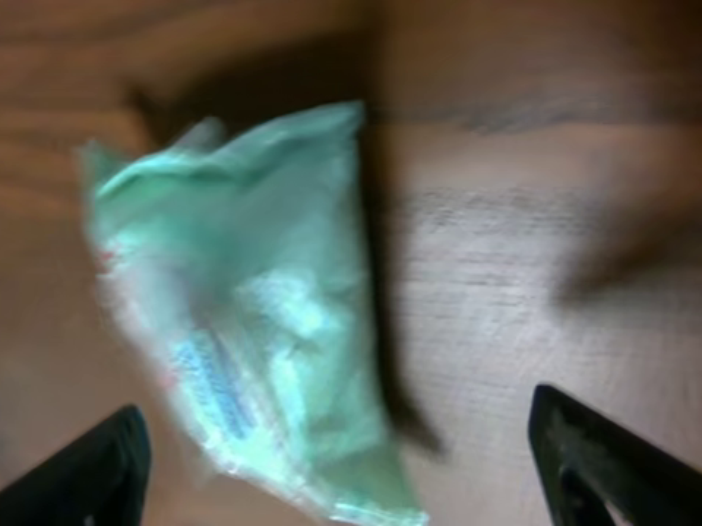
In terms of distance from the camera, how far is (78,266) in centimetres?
17.9

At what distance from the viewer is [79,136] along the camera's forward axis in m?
0.141

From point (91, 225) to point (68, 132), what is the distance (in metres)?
0.035

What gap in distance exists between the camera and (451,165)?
3.94 inches

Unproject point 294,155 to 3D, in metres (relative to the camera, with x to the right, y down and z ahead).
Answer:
(-0.013, -0.024, 0.104)

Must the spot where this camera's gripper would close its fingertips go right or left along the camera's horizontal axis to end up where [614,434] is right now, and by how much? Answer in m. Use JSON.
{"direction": "right", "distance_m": 0.045}

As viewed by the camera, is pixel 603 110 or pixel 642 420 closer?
pixel 603 110

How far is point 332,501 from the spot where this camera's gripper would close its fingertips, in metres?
0.038

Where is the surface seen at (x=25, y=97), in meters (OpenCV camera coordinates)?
(-0.102, -0.052, 0.141)

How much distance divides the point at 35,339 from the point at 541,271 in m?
0.242

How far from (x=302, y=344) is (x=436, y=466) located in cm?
7.5

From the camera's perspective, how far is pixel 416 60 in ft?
0.301

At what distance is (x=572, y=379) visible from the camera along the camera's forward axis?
11.6cm

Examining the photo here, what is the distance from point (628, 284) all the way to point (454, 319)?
1.52 inches

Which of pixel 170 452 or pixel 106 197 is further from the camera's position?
pixel 170 452

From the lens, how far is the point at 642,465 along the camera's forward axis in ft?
0.211

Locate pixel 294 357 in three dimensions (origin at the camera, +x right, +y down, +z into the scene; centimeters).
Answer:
(-1.3, 2.2, 11.0)

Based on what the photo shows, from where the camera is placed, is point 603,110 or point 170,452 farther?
point 170,452

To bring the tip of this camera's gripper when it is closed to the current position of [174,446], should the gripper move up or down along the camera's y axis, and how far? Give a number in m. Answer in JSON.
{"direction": "down", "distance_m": 0.056}

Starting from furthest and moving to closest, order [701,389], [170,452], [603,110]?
[170,452] > [701,389] > [603,110]

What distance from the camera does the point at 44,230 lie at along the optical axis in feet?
0.577

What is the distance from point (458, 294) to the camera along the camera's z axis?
116 mm

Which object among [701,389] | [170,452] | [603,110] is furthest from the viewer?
[170,452]

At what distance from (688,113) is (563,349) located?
0.183ft

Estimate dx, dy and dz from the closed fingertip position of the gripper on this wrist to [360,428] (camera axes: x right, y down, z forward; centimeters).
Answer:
(0.8, 1.0, 3.2)

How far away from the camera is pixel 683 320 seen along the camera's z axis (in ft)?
0.322

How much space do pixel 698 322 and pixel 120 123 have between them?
0.485ft
